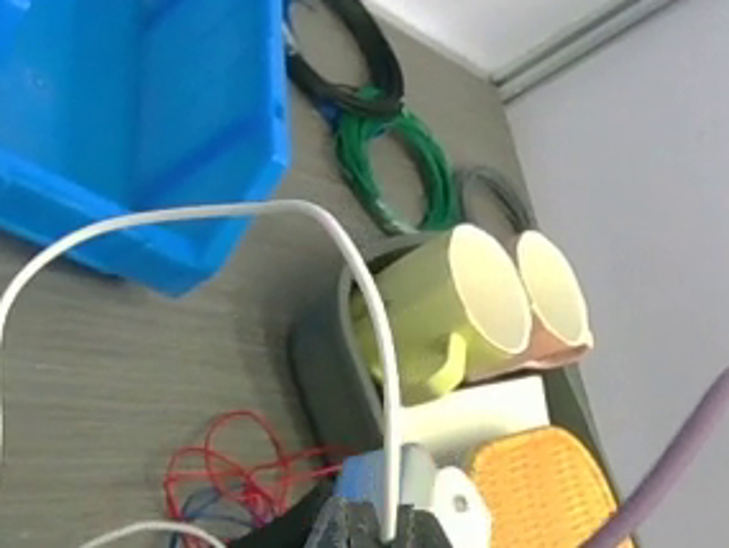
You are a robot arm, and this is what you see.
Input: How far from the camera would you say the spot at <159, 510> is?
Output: 49.0 cm
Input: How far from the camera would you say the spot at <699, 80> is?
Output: 95.6 cm
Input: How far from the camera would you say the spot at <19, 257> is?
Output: 49.3 cm
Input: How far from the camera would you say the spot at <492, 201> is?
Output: 92.1 cm
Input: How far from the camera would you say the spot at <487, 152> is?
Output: 97.4 cm
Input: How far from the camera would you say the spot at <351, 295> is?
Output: 61.9 cm
